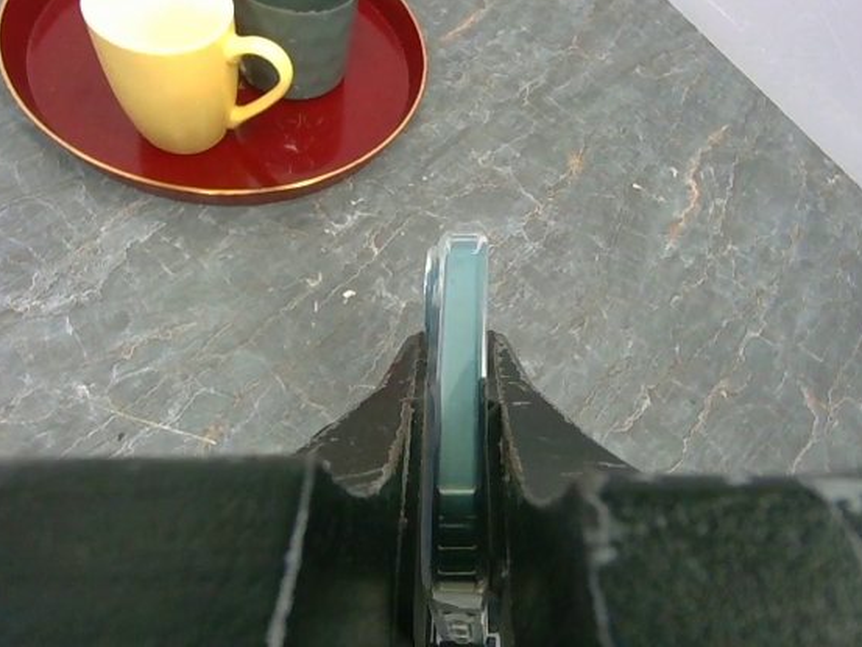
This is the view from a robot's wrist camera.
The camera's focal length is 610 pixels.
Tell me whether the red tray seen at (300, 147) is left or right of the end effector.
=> Left
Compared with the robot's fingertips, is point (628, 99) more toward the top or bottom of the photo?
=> Top
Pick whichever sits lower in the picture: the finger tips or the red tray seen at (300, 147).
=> The finger tips
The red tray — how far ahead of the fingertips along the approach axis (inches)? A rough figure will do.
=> Approx. 11 inches
